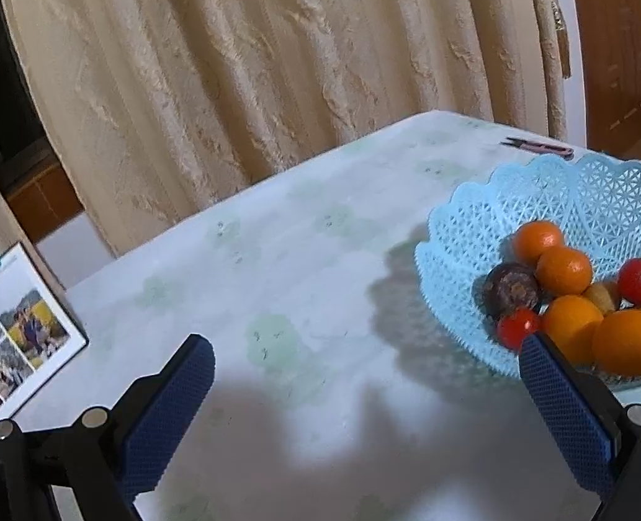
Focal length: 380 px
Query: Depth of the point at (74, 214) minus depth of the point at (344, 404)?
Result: The difference in camera distance, the point at (74, 214) minus the point at (344, 404), is 17.0 inches.
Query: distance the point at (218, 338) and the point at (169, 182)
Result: The 3D distance between the point at (218, 338) and the point at (169, 182) comes to 16.7 inches.
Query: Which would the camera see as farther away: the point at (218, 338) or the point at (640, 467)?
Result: Of the point at (218, 338) and the point at (640, 467), the more distant from the viewpoint is the point at (218, 338).
